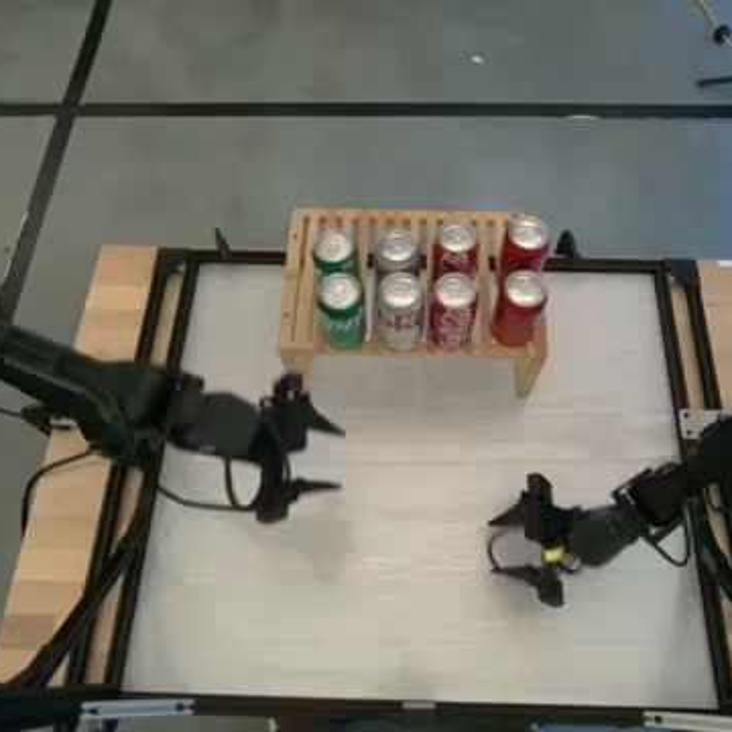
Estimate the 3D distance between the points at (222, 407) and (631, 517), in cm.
51.8
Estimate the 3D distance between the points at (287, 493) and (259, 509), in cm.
4.1
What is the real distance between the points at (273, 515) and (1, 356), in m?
0.330
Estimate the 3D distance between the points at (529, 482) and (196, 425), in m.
0.498
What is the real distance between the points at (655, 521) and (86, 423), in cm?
76.6
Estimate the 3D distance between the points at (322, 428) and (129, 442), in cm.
29.9
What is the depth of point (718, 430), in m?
0.904
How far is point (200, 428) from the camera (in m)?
0.641
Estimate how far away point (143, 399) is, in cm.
68.3
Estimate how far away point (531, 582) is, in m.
0.871
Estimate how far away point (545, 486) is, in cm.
93.4
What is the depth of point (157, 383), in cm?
69.3
